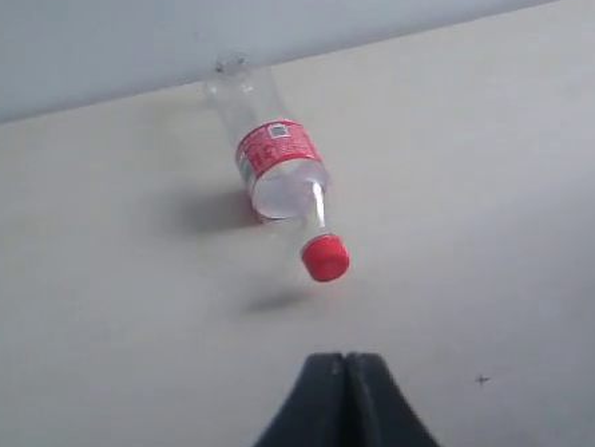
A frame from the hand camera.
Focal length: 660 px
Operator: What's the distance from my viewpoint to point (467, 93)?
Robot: About 629 millimetres
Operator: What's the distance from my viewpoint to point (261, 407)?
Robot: About 419 millimetres
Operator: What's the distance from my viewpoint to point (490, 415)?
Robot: About 407 millimetres
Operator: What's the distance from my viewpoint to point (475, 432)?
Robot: About 400 millimetres
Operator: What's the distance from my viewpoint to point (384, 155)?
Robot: About 574 millimetres
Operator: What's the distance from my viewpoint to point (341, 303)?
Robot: About 471 millimetres
